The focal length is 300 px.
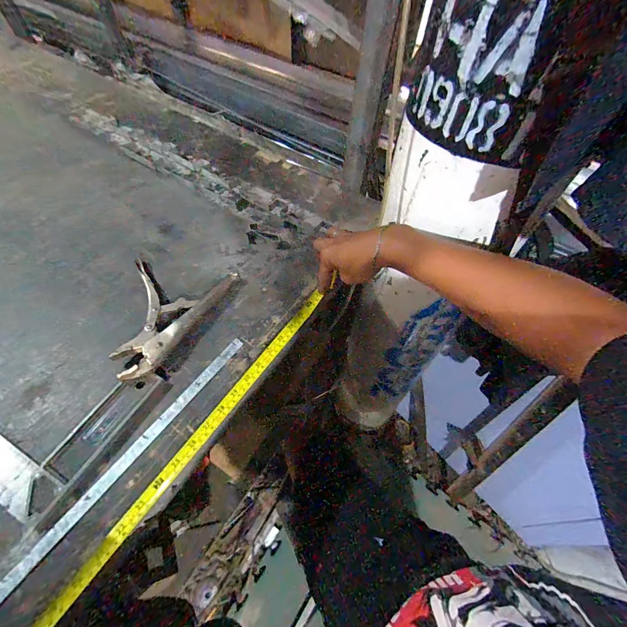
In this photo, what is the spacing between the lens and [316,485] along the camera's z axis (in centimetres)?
104.2

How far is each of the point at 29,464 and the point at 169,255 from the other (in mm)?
340

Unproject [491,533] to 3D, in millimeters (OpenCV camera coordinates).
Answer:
(578, 716, 991)

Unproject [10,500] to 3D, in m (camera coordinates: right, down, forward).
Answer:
(-0.324, 0.200, 0.325)

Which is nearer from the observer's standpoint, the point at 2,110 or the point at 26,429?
the point at 26,429

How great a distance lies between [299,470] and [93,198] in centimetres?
97.8

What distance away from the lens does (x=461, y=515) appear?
1.01 m

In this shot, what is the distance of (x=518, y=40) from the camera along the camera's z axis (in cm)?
24.0

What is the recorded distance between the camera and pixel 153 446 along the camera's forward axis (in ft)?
1.21

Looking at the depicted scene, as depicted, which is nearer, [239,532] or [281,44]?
[239,532]

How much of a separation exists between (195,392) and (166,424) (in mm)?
50

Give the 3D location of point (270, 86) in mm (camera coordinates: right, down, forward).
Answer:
(-164, -874, 1173)

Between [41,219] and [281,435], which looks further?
[281,435]

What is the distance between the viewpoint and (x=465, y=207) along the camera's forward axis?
35.7cm

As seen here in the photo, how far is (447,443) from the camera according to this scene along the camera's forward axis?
1.03m

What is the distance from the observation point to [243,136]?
3.455 feet

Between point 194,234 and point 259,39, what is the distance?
1.13 meters

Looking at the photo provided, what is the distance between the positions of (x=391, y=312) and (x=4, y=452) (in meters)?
0.81

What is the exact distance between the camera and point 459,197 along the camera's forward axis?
0.35m

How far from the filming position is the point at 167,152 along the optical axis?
0.68m

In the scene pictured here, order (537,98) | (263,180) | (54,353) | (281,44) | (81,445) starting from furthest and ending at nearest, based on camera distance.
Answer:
1. (281,44)
2. (263,180)
3. (54,353)
4. (81,445)
5. (537,98)

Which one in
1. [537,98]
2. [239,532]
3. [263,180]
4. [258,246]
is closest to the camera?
[537,98]

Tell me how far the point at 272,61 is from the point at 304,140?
44.1 cm
